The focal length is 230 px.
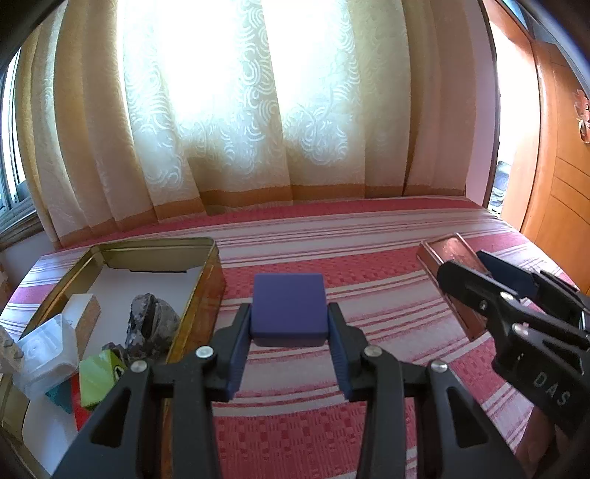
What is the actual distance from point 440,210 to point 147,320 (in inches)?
20.33

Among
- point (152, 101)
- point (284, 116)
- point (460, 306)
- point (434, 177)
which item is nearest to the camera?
point (460, 306)

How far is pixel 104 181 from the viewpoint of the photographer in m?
0.281

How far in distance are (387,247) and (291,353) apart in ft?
0.654

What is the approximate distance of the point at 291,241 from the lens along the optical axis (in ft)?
1.004

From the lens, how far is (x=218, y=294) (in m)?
0.205

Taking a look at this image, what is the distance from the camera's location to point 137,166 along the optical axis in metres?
0.294

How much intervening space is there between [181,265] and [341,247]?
0.657 feet

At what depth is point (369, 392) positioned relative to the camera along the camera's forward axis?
0.064 meters

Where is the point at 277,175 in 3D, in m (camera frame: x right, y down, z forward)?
(-0.020, -0.130, 0.368)

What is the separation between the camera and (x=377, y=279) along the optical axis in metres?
0.234

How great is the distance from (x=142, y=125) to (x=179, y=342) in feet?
1.042

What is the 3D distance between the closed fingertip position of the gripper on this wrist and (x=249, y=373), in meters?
0.065

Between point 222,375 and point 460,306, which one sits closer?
point 222,375

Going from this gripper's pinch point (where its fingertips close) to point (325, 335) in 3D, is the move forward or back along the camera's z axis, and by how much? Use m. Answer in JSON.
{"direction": "back", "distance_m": 0.030}

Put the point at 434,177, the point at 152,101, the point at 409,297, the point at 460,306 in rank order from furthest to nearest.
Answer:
the point at 434,177, the point at 152,101, the point at 409,297, the point at 460,306

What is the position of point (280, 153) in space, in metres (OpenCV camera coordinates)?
(-0.013, -0.162, 0.345)

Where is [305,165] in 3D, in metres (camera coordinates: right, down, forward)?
(0.030, -0.154, 0.378)

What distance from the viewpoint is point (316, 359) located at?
159 mm

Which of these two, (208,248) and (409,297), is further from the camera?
(208,248)

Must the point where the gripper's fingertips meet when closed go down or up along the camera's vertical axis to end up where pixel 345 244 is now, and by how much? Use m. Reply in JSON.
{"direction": "up", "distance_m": 0.045}

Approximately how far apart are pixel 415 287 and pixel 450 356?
0.093 m

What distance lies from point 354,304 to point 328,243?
0.370 feet

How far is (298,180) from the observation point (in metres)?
0.394

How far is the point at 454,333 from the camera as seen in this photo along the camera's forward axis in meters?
0.161

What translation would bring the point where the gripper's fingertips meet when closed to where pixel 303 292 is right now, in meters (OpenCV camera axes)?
(0.008, -0.014, -0.015)

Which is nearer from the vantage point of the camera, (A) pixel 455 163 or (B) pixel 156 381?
(B) pixel 156 381
